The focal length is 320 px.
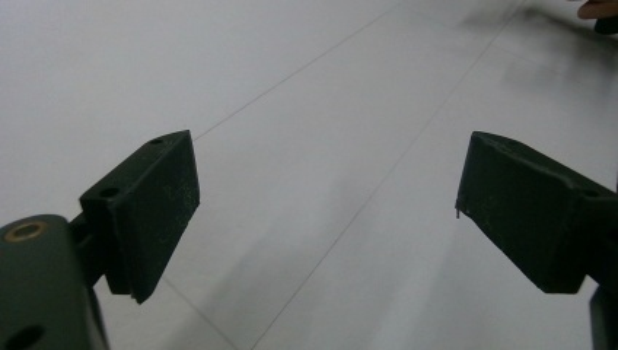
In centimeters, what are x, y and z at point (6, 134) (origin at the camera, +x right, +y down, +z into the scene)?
(-14.8, -2.0, 15.3)

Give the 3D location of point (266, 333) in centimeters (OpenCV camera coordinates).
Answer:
(-1.5, 5.7, 11.4)

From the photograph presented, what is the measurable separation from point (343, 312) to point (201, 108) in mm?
134

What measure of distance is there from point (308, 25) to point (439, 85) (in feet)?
0.381

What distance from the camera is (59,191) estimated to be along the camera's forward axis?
0.138 m

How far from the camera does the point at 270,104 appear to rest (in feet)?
0.637

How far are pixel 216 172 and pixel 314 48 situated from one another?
136mm

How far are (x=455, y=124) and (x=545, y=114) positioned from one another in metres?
0.079

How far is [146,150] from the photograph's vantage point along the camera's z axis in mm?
83

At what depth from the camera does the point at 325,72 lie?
22.4 cm

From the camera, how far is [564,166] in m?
0.073

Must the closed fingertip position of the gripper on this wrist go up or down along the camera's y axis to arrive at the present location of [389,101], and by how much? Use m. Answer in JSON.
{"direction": "up", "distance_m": 0.045}

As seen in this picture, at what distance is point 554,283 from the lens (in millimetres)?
68

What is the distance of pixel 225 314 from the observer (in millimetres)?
116

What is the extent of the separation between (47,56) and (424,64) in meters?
0.259

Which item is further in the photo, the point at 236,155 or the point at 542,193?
the point at 236,155

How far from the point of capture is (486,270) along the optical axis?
0.466ft

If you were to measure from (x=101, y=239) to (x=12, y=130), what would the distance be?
5.61 inches

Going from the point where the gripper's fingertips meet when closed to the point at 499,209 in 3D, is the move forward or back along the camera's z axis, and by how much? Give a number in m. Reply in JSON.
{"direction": "back", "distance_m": 0.026}

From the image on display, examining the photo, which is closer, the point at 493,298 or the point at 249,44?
the point at 493,298

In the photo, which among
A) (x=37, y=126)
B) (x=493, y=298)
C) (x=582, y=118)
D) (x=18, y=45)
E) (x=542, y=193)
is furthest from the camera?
(x=582, y=118)

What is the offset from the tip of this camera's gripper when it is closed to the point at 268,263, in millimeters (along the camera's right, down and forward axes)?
(-21, 41, 23)

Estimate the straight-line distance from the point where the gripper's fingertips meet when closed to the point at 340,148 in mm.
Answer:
73

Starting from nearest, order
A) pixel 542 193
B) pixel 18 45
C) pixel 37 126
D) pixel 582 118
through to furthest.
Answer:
pixel 542 193
pixel 37 126
pixel 18 45
pixel 582 118

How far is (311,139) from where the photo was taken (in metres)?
0.180

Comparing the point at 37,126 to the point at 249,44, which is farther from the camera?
the point at 249,44

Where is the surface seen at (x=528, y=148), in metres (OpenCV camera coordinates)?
(0.058, -0.007, 0.084)
